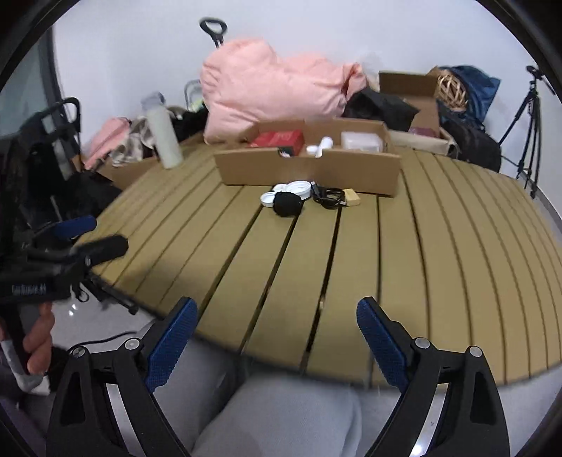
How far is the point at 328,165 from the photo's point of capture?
297 mm

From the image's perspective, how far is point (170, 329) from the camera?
7.8 centimetres

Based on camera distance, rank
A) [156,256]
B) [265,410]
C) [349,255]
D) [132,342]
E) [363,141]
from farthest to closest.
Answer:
1. [363,141]
2. [156,256]
3. [349,255]
4. [265,410]
5. [132,342]

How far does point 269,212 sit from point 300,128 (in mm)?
263

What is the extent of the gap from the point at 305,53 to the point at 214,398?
42.32 inches

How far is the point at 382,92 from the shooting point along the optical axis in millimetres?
490

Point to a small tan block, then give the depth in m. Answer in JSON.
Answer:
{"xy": [351, 197], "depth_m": 0.291}

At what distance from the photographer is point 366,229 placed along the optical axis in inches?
10.27

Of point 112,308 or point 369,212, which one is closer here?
point 369,212

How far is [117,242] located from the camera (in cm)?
12.4

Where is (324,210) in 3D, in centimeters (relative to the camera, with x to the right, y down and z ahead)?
(6.6, -3.6, 29.7)

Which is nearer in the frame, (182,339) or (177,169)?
(182,339)

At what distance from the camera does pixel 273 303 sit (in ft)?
0.682

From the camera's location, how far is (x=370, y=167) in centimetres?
27.8

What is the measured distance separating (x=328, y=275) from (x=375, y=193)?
0.167 meters

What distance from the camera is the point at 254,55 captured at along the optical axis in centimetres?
45.2

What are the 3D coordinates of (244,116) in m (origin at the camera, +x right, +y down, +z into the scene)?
(-0.084, -0.309, 0.489)

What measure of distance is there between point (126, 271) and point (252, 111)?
456mm
